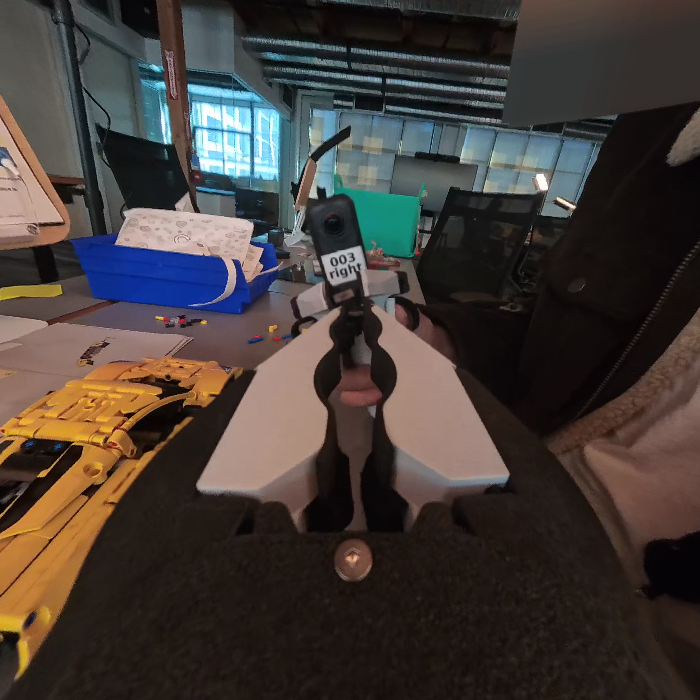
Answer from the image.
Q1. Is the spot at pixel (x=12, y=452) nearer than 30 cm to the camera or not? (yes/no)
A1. Yes.

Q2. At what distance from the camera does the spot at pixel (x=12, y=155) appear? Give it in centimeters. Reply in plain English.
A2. The depth of the spot at pixel (x=12, y=155) is 40.4 cm.

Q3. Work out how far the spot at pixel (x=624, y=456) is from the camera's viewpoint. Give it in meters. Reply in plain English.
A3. The range from the camera to the spot at pixel (x=624, y=456) is 0.233 m.

